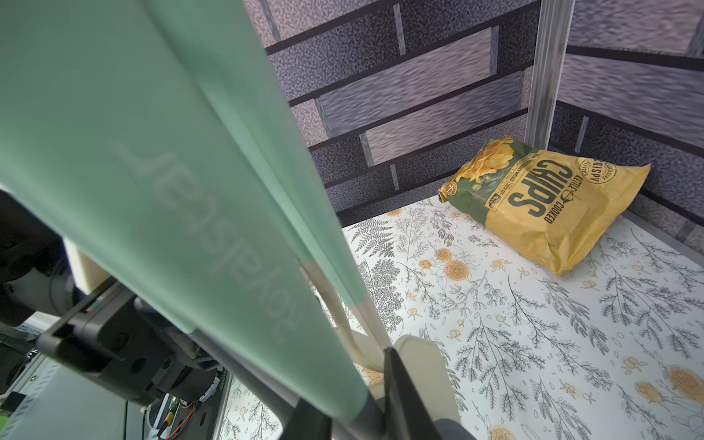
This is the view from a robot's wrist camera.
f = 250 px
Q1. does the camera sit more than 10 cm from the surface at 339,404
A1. No.

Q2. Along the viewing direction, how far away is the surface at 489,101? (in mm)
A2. The surface at 489,101 has a depth from the camera of 530 mm.

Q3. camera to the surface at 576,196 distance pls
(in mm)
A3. The surface at 576,196 sits 381 mm from the camera.

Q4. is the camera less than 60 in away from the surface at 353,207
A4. Yes.

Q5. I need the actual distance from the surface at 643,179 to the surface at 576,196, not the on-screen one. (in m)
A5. The segment joining the surface at 643,179 and the surface at 576,196 has a length of 0.086 m.

